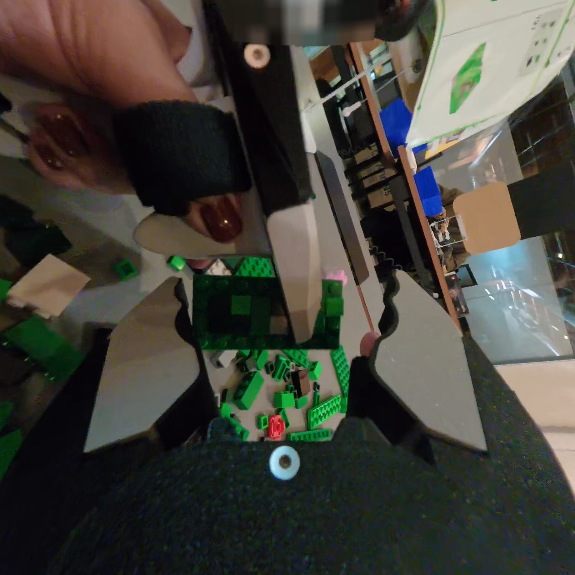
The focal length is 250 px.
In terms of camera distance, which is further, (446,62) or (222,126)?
(446,62)

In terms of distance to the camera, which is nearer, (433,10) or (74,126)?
(74,126)

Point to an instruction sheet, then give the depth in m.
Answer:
(492, 63), 0.285 m

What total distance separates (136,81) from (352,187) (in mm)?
4099

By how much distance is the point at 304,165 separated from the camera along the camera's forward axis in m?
0.071

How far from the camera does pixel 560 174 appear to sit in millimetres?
1087

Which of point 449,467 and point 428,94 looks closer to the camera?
point 449,467

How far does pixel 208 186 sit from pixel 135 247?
0.090m

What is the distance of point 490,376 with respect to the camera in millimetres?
70

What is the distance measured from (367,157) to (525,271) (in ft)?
7.686

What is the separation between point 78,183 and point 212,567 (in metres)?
0.120

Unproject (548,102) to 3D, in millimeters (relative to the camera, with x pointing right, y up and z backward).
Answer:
(2778, 1966, -2656)

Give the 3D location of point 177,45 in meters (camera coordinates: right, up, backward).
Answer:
(-0.035, 0.078, -0.081)

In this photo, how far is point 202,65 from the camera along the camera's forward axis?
0.256 ft

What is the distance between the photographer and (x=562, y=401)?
3104 mm

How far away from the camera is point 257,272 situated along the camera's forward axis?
0.206 metres

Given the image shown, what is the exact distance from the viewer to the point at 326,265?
0.353 metres

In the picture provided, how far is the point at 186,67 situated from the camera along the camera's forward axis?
0.262 feet
